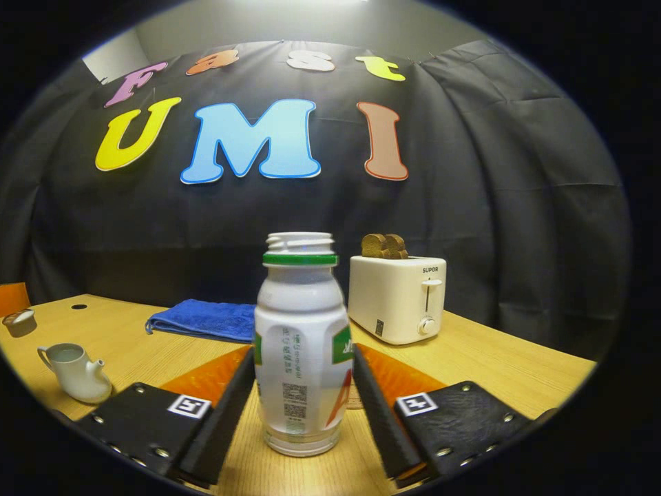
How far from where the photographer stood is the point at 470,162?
635 mm

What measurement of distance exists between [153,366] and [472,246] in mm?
856

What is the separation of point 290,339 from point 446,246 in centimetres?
65.2

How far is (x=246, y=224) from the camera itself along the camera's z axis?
513 millimetres

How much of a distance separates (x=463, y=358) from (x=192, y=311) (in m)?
0.557

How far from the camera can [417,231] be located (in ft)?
2.042

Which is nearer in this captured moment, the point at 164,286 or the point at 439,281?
the point at 439,281

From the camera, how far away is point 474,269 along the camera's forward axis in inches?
23.86

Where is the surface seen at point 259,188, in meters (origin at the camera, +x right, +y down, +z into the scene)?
(-0.174, -0.172, 0.515)

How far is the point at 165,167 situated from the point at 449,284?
0.933m

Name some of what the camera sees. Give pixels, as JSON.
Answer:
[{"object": "uncapped water bottle", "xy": [301, 344]}, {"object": "open white teapot", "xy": [77, 373]}, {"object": "teapot lid", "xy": [19, 318]}]

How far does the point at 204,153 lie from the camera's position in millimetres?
467

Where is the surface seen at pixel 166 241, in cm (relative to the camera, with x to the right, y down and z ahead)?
(-46.0, -2.4, 49.4)

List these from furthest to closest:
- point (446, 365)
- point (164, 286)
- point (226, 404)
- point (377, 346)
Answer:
1. point (164, 286)
2. point (377, 346)
3. point (446, 365)
4. point (226, 404)

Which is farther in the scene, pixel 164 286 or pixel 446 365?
pixel 164 286

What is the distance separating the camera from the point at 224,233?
19.85 inches

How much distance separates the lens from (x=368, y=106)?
0.594m

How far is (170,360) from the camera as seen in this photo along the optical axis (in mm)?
230
